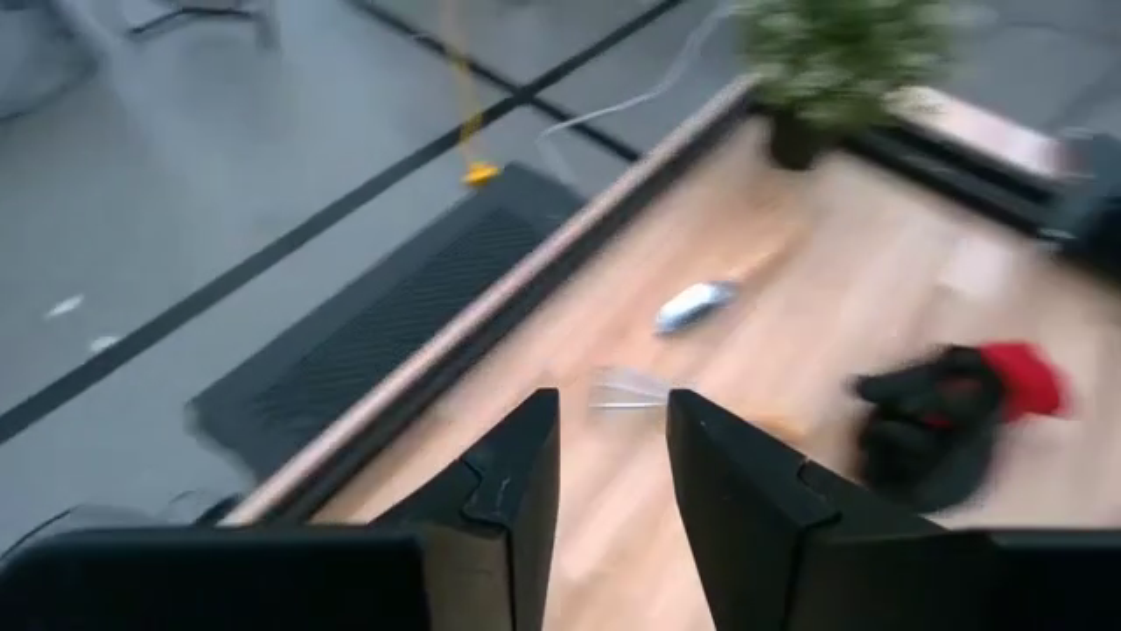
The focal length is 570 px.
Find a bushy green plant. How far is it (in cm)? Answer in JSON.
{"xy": [838, 51], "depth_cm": 44.3}
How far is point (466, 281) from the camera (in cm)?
68.3
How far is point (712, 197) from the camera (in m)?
0.553
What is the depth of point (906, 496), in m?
0.355
